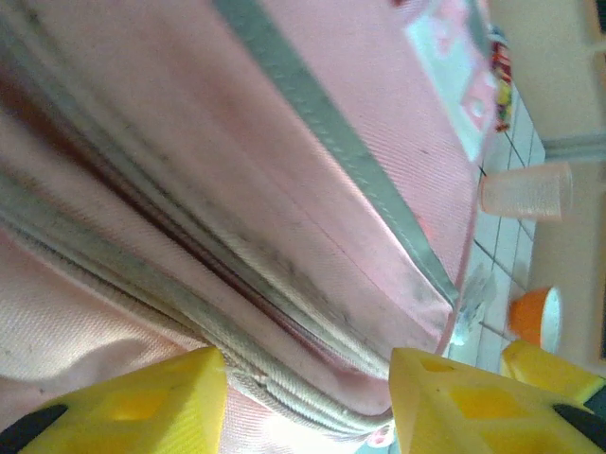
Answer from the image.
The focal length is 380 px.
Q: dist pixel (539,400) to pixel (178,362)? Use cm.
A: 7.0 cm
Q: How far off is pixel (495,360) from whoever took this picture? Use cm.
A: 58.2 cm
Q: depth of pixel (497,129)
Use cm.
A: 50.4 cm
